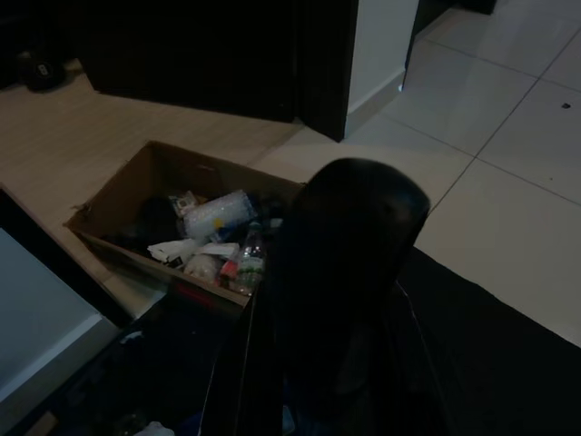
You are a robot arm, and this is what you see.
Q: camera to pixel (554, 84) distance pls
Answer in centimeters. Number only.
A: 124.3
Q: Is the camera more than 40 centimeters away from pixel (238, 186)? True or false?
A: true
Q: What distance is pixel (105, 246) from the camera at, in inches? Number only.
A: 28.5
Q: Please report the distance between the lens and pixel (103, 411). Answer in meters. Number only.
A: 0.693
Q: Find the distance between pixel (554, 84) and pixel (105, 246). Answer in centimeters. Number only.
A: 146.4
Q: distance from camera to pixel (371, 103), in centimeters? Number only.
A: 114.4
